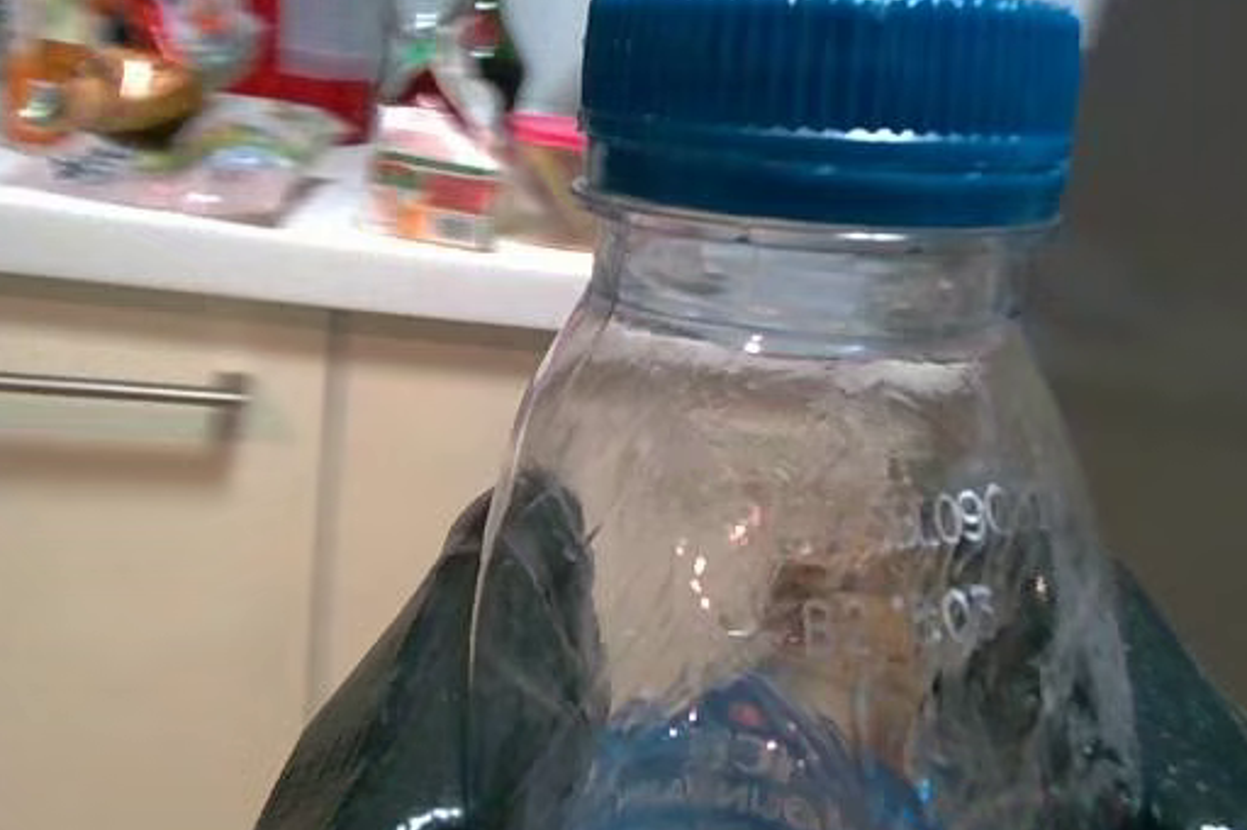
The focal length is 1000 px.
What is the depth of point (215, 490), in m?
0.543
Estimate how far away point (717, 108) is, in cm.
6.2
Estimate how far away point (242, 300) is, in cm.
50.4
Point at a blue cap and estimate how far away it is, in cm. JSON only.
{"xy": [829, 101], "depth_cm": 6.1}
